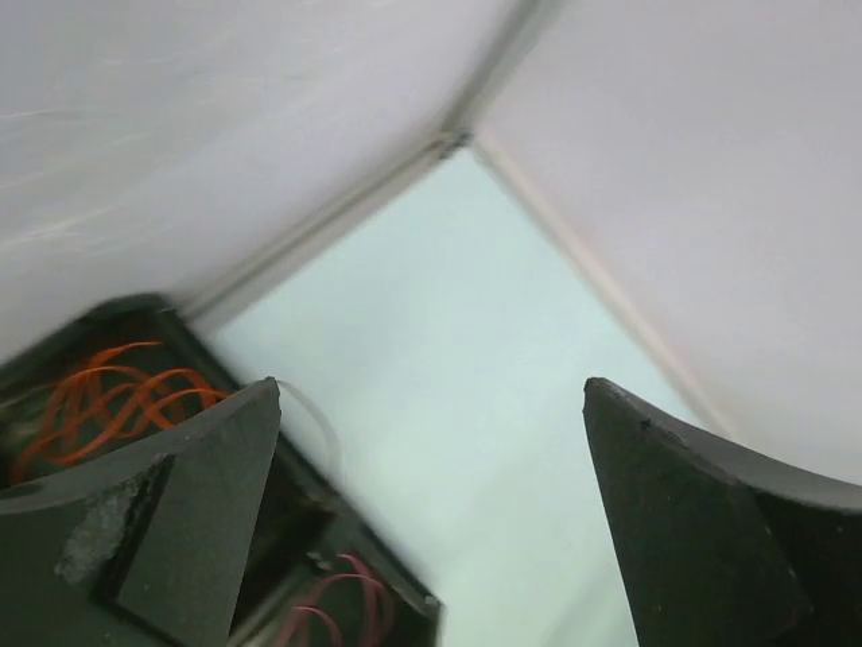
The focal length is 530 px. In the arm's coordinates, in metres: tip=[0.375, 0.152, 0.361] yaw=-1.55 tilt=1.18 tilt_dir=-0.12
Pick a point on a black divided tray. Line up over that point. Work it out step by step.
Black divided tray: at (306, 525)
Going straight down, the gripper lands at: (303, 451)
Offset right in the image ≈ 0.003 m
Offset up in the image ≈ -0.061 m
Image right, in the arm's axes = (cos(yaw), sin(yaw)) = (cos(-1.55), sin(-1.55)) = (0.021, -1.000)
Image up, in the arm's axes = (-sin(yaw), cos(yaw)) = (1.000, 0.021)
Move = offset right * image right + offset up * image up = 0.003 * (0.021, -1.000) + (-0.061) * (1.000, 0.021) = (-0.061, -0.004) m
Goal = tip + move = (0.375, 0.152) + (-0.061, -0.004) = (0.314, 0.148) m
Length of the move = sqrt((-0.061)^2 + (-0.004)^2) = 0.061 m
Lined up before moving (within 0.02 m)? 0.061 >= 0.02, so no
